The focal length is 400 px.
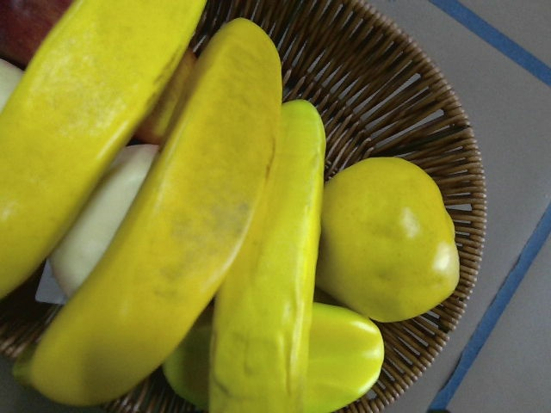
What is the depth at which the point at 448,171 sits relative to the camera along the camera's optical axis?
8.21 inches

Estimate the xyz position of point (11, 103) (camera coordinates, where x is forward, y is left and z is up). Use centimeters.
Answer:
(11.6, 7.7, 3.0)

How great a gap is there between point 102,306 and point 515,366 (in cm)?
25.7

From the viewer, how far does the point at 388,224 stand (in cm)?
16.2

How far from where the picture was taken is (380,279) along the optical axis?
162 mm

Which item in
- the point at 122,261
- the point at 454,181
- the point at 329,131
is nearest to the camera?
the point at 122,261

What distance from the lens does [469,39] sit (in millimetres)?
244

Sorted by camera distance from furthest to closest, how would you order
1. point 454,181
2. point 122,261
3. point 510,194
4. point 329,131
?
point 510,194 > point 329,131 > point 454,181 > point 122,261

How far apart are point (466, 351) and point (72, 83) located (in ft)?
0.847

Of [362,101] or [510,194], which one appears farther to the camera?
[510,194]

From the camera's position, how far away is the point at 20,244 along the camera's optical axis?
12.1 cm

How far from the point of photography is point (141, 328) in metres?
0.119

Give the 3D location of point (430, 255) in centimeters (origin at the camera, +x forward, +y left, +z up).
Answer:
(16.1, -6.2, -2.0)

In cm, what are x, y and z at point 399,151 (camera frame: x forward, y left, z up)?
(22.4, -6.9, 3.1)

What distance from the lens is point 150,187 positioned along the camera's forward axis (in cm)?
12.5

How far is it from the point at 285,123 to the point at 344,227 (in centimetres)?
5.0

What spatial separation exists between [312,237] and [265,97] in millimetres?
58

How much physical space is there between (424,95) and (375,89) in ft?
0.083

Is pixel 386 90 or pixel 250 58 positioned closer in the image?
pixel 250 58

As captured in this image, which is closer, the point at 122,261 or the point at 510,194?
the point at 122,261

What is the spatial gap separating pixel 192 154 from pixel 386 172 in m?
0.088

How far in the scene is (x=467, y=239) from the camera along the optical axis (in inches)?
8.04

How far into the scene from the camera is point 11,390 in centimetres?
22.1
